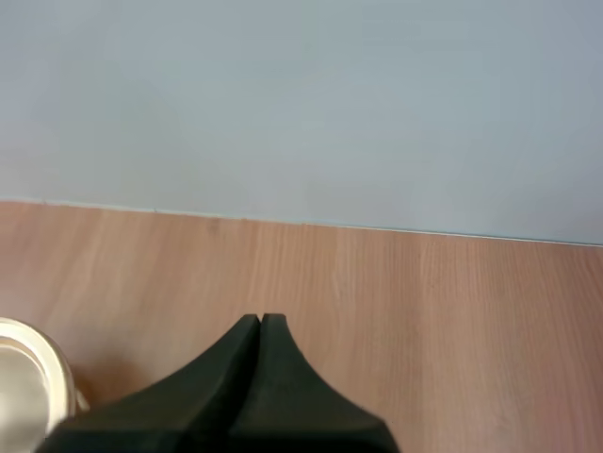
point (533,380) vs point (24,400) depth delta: 4 centimeters
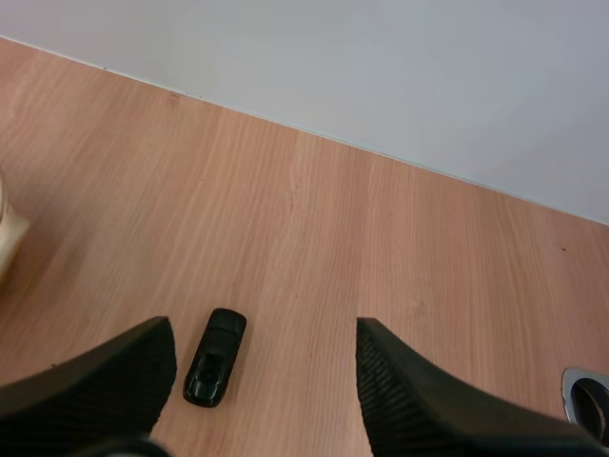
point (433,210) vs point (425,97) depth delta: 5 centimeters
